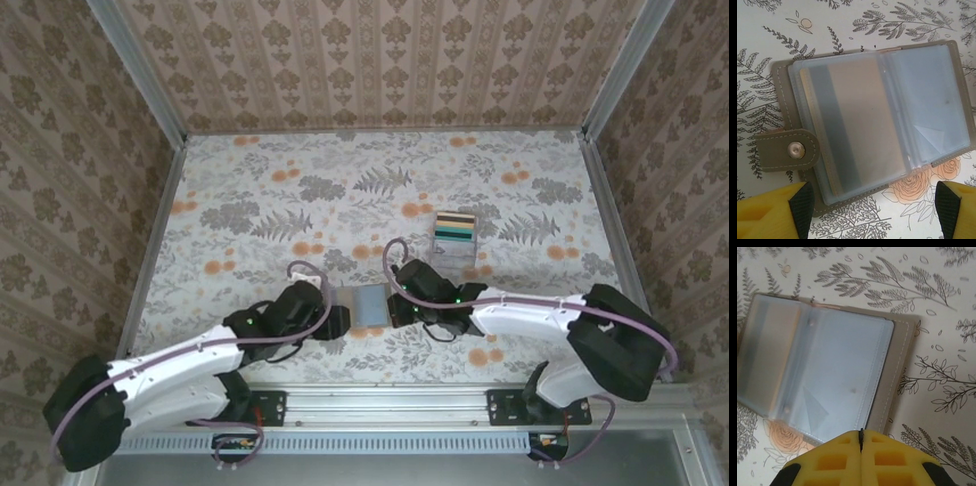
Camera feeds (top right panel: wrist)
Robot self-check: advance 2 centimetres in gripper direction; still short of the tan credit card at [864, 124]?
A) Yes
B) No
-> A) Yes
